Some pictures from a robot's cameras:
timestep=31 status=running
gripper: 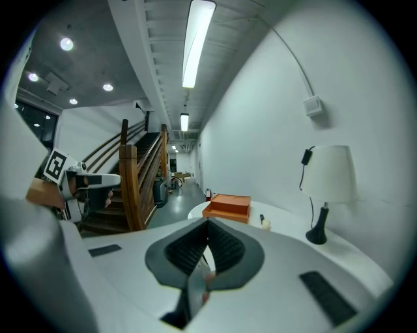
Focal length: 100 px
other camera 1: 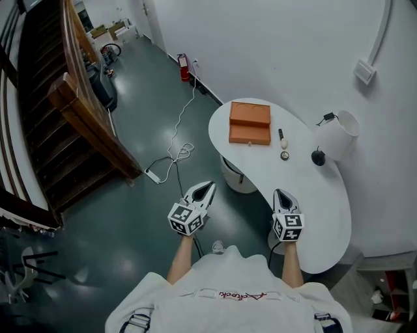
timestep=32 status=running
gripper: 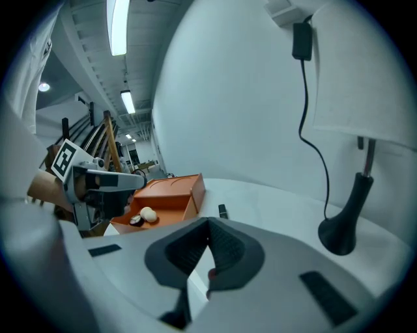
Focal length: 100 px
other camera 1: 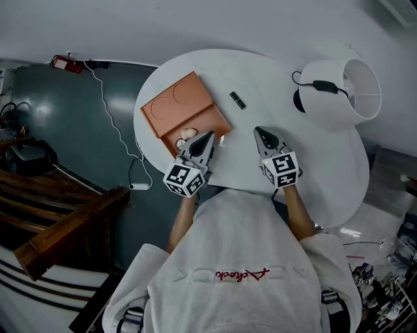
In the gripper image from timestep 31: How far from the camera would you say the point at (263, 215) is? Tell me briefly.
Maybe 18.5 inches.
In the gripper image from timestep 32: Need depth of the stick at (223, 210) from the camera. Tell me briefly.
About 9.5 inches.
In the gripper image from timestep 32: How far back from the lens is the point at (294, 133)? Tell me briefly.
It's roughly 8.7 inches from the lens.
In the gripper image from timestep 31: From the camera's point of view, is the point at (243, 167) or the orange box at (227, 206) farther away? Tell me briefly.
The point at (243, 167) is deeper.
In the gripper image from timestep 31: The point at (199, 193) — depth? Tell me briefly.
Its depth is about 133.8 inches.
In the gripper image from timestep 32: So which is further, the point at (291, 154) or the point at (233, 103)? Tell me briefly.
The point at (233, 103) is further away.
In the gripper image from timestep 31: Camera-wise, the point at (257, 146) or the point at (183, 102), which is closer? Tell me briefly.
The point at (257, 146), by the look of it.
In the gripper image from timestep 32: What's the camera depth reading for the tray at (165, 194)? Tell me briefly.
Estimated at 11.1 inches.
